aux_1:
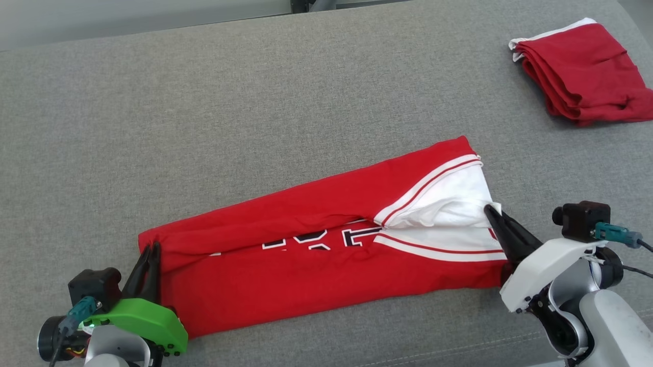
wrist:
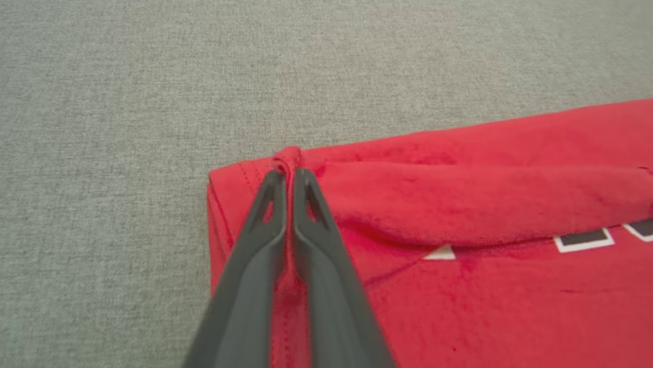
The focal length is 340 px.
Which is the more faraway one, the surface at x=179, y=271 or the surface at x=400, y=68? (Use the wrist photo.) The surface at x=400, y=68.
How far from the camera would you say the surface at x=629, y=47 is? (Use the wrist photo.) 25.1 cm.
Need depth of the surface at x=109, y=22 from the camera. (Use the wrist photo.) 17.1 cm.
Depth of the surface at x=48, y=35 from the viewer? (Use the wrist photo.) 15.8 cm.
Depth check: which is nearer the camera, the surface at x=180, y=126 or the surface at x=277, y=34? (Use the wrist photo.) The surface at x=180, y=126.
